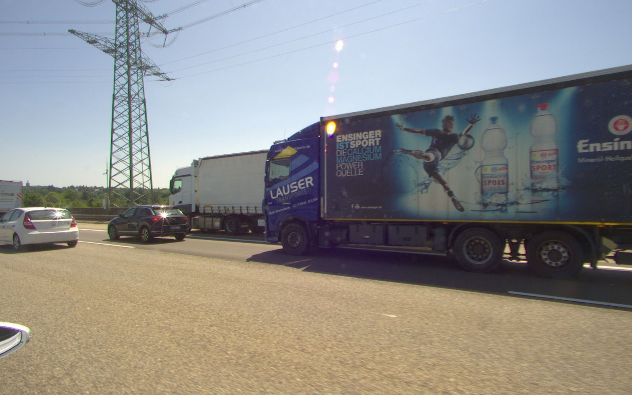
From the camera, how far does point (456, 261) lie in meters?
8.80

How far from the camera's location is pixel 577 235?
22.1 ft

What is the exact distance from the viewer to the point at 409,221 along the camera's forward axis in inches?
313

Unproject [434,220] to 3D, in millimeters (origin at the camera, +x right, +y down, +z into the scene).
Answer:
(2795, 389, 7672)

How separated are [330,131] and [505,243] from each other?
5.17 metres

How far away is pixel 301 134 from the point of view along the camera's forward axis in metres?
10.1

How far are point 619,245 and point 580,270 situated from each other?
0.93 metres

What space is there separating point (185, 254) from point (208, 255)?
2.59 feet

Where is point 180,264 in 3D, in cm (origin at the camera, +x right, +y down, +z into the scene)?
(-349, 151, 828)

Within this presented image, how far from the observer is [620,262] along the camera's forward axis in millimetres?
6799

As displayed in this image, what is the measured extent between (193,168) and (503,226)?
15513 millimetres

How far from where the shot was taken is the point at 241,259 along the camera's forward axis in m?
9.09

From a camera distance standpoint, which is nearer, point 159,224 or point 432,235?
point 432,235

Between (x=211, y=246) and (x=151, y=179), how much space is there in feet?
243

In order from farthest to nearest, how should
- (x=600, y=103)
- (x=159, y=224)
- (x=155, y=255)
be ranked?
1. (x=159, y=224)
2. (x=155, y=255)
3. (x=600, y=103)

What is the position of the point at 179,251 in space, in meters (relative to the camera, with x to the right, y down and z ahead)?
(-4.52, 1.53, 10.66)

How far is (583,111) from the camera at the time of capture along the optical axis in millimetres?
6265

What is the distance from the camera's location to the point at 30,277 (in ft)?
22.5

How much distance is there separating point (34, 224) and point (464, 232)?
44.1ft

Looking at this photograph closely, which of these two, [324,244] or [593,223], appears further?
[324,244]

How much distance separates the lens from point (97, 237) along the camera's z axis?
15434mm

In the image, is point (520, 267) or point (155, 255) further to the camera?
point (155, 255)

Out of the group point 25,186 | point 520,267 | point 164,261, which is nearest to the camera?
point 520,267
